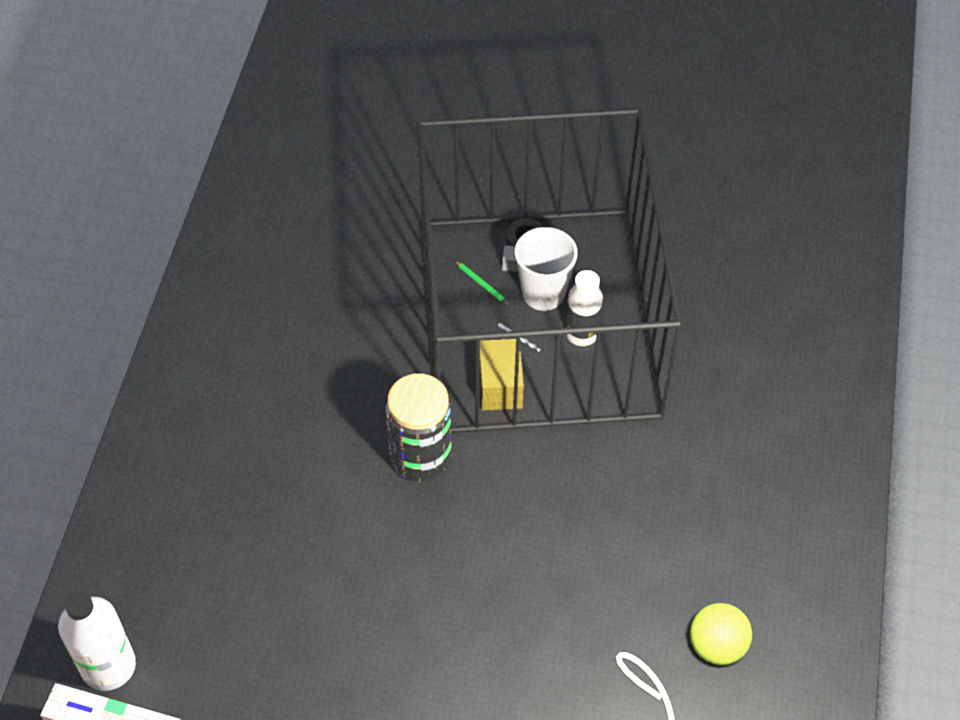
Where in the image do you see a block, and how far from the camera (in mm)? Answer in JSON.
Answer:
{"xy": [499, 374], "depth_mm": 2037}

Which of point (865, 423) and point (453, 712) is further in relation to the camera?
point (865, 423)

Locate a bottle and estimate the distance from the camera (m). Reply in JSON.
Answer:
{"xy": [584, 307], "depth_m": 2.057}

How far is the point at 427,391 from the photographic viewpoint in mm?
1918

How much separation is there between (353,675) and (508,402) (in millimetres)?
417

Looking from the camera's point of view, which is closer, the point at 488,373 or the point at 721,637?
the point at 721,637

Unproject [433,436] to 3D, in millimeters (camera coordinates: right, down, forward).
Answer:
(-57, 93, 1921)

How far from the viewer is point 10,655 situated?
2.581m

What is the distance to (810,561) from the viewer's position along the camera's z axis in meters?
1.951

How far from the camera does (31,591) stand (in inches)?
104.13

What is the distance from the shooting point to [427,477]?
199.8 cm

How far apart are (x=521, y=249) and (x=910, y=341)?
111.3cm

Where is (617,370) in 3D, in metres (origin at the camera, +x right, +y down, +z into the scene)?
(0.184, 0.014, 2.106)

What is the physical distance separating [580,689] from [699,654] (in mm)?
146

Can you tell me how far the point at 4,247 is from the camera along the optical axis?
3.048 meters

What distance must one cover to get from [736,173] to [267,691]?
1.013 meters

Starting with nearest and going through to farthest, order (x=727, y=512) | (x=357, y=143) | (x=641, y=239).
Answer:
(x=727, y=512), (x=641, y=239), (x=357, y=143)

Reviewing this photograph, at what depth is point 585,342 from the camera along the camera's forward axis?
212.2 centimetres

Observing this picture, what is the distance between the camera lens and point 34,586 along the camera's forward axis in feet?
8.694
